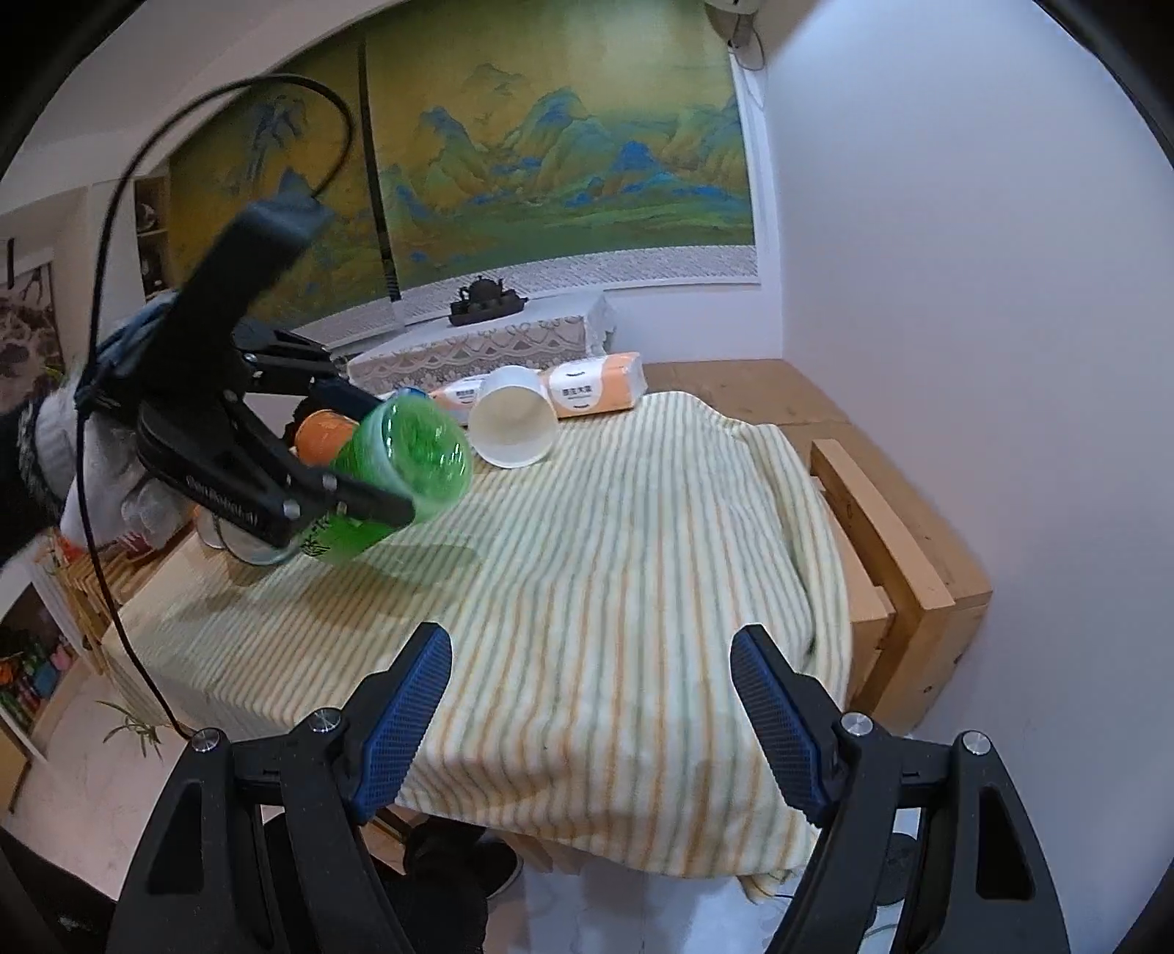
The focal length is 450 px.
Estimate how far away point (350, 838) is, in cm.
4.5
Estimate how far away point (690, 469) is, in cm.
33.3
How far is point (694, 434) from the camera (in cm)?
38.9
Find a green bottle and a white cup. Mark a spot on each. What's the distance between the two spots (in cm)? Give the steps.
Green bottle: at (409, 448), depth ≈ 20.6 cm
White cup: at (511, 415), depth ≈ 36.6 cm
Difference across the image ≈ 5.2 cm
Depth difference = 36.6 − 20.6 = 16.0 cm
Distance = √(difference across the image² + depth difference²) = √(5.2² + 16.0²) = 16.8 cm
